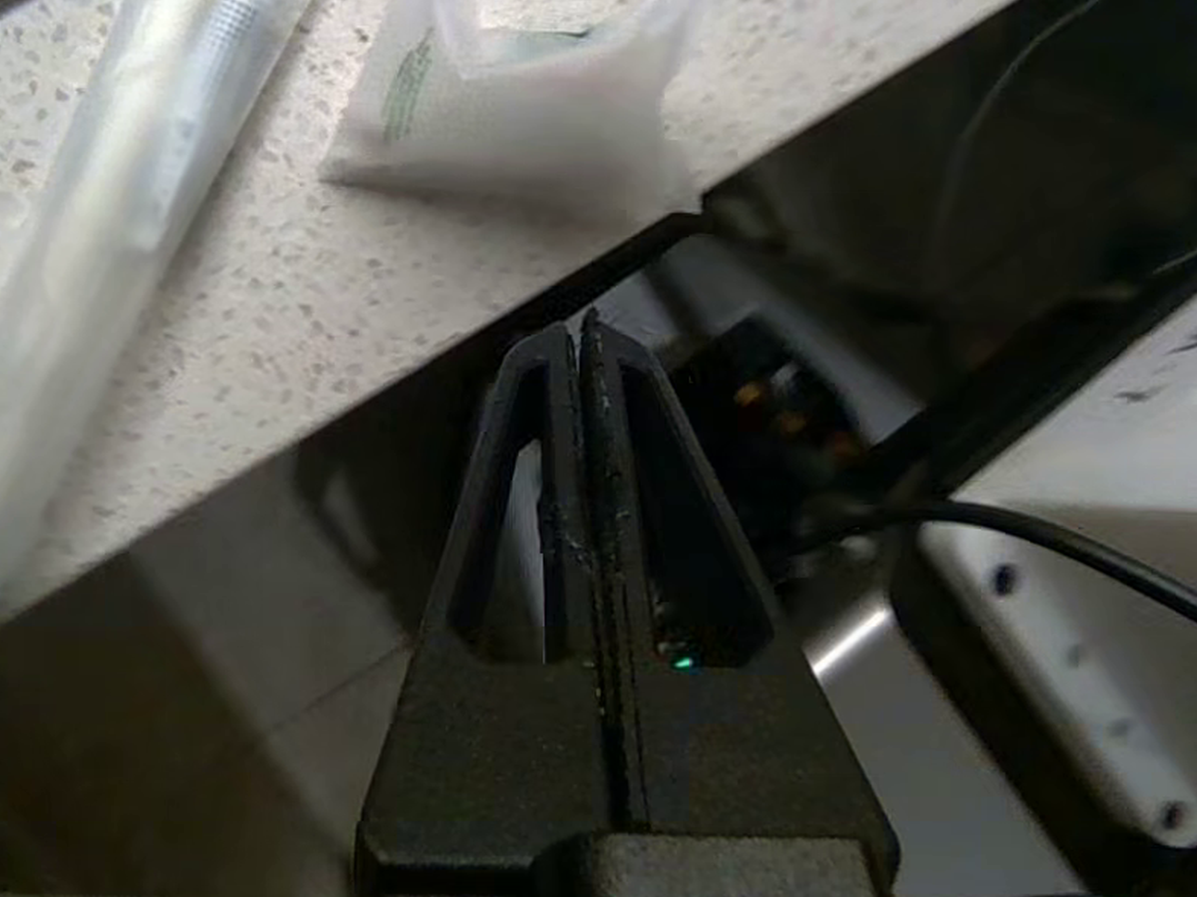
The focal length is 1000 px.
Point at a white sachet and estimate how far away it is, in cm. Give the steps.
Location: (517, 122)
Opposite edges: (370, 56), (664, 100)
Apparent size = √((664 - 370)² + (100 - 56)²) = 297 px
Real size ≈ 7.5 cm
Distance = focal length × real size / apparent size = 1000 × 7.5 / 297 = 25.3 cm
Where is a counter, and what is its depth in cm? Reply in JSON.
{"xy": [374, 259], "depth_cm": 24.8}
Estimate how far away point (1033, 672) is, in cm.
30.9
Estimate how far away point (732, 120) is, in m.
0.264
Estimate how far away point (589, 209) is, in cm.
25.8
